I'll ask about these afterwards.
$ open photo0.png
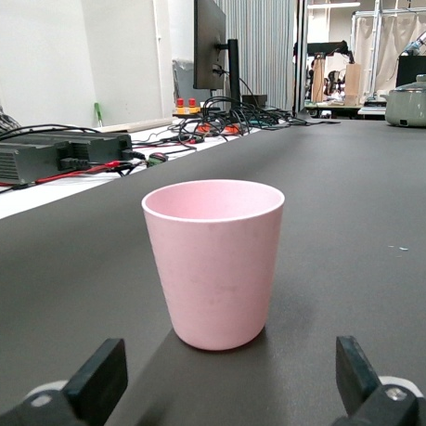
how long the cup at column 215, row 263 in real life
10.2cm
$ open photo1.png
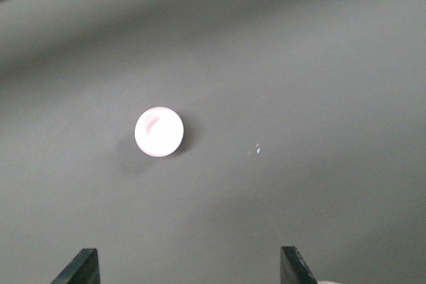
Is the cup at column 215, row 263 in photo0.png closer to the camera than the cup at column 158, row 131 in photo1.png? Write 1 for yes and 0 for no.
1
